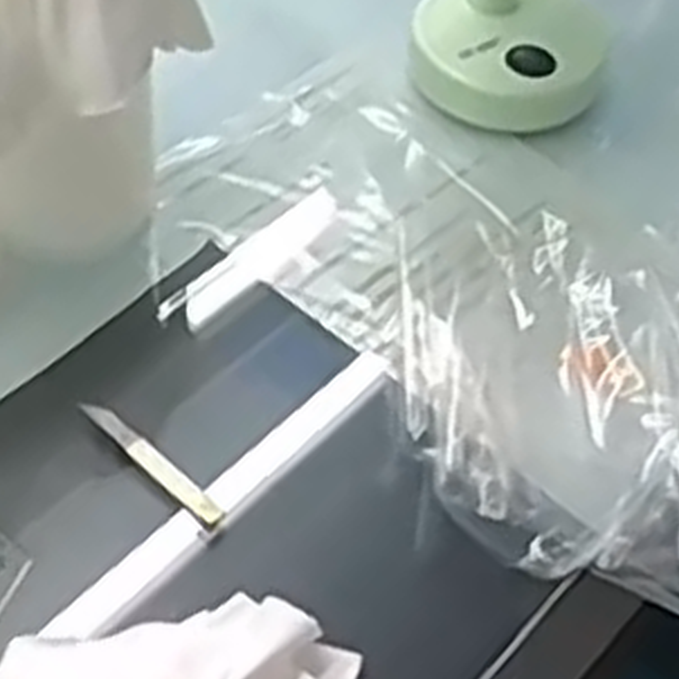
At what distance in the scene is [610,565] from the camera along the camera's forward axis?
0.584 metres

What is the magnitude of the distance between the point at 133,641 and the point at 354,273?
0.779 ft

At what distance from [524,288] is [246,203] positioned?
159mm

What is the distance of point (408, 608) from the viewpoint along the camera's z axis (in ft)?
2.018

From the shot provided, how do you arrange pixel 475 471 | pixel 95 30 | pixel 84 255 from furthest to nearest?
pixel 84 255
pixel 475 471
pixel 95 30

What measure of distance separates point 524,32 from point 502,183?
0.092m

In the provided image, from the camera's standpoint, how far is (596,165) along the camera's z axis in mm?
1502

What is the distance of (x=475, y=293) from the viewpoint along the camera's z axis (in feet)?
2.183

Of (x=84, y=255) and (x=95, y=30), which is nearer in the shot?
(x=95, y=30)

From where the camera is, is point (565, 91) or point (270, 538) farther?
point (565, 91)

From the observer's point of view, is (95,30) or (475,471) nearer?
(95,30)

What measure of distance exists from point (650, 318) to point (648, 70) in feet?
2.485

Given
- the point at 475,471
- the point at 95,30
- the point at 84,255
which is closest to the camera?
the point at 95,30

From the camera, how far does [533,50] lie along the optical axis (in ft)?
2.445

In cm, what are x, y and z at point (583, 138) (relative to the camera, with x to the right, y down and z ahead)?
(13.8, -11.4, 75.7)

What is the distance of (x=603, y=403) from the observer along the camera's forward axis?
0.629m

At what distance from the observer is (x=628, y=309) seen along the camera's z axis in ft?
2.158

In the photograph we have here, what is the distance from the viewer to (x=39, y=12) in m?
0.543

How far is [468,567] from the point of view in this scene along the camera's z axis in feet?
1.981

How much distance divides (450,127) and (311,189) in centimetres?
9.4

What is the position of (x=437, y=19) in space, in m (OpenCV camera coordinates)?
(0.057, -0.186, 0.768)

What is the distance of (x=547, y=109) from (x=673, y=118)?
684 mm

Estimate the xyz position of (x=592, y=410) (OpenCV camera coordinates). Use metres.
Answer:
(0.116, 0.032, 0.627)
